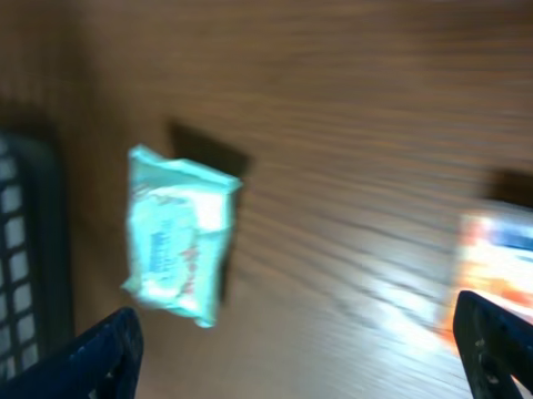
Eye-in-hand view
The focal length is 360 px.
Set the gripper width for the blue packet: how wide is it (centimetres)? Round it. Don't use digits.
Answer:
seven centimetres
